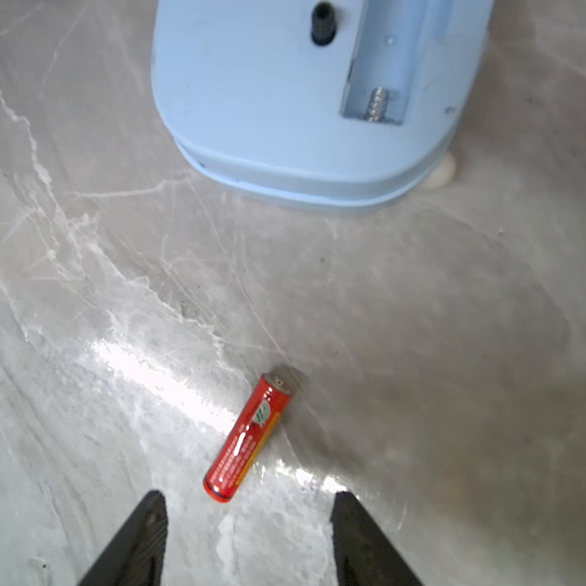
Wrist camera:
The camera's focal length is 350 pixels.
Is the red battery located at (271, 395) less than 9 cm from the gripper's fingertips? yes
